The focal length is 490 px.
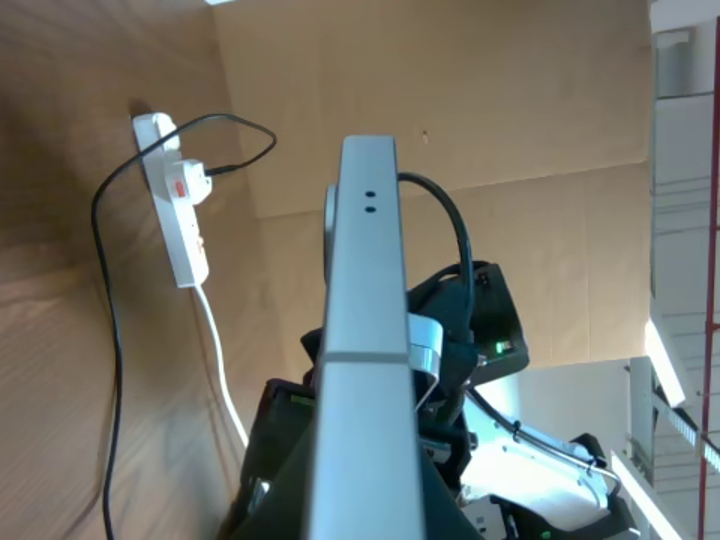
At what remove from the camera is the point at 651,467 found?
3.628 metres

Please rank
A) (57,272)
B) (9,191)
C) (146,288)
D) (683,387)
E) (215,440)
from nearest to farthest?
(9,191) → (57,272) → (146,288) → (215,440) → (683,387)

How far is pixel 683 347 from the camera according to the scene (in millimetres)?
3246

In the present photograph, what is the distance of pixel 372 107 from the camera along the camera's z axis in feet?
3.071

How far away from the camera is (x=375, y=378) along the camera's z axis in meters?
0.074

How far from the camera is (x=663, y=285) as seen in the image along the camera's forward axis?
3.160 m

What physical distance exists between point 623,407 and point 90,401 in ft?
13.535

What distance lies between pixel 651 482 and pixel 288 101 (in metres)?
4.049

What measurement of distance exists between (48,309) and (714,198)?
3500mm

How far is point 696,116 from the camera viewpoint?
9.292 ft

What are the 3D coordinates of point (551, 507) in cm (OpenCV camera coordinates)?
(15.2, 18.9, 38.7)

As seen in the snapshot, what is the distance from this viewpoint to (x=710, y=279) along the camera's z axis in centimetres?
304.3

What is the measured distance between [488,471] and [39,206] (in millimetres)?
396

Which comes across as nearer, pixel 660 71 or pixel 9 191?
pixel 9 191

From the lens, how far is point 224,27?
91.2cm

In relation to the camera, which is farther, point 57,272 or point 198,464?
point 198,464

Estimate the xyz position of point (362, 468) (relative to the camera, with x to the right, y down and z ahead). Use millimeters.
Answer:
(0, 26, 63)
